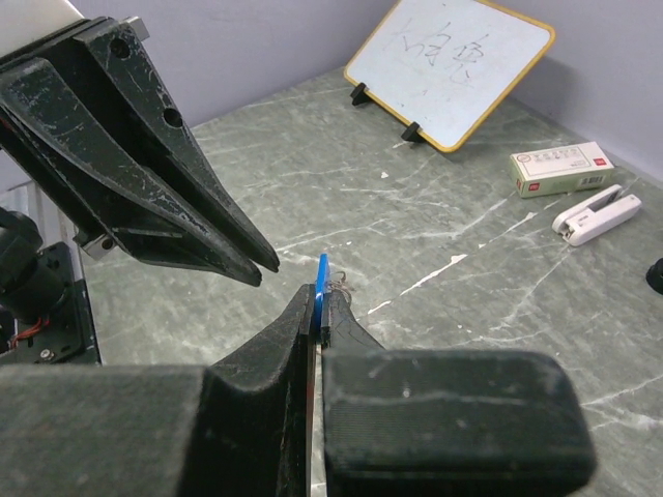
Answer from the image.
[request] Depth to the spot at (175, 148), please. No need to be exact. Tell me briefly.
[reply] Maybe 0.18 metres.
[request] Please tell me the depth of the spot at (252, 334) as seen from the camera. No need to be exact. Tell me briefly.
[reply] 0.46 metres.
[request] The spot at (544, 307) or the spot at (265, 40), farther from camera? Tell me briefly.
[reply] The spot at (265, 40) is further away.
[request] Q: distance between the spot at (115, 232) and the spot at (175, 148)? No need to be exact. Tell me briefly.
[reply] Close to 0.06 metres.
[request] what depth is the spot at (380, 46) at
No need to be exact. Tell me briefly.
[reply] The camera is 0.71 metres from the spot at (380, 46).
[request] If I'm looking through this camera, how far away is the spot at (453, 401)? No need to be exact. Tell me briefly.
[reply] 0.03 metres or so.
